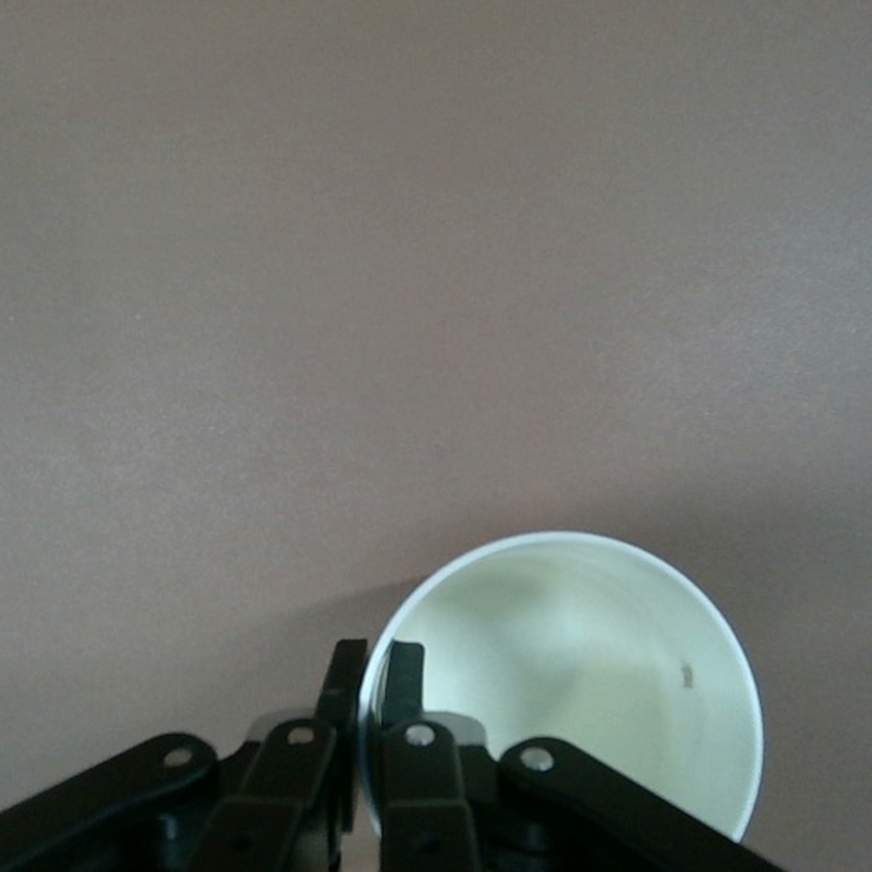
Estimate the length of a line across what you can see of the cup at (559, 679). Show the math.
Actual span ~ 7.4 cm
Edges: (367, 667), (755, 692)
Span in the image = sqrt((755 - 367)**2 + (692 - 667)**2) = 389 px
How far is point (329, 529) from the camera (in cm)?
21.9
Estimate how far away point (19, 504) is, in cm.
21.9
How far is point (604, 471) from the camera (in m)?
0.221
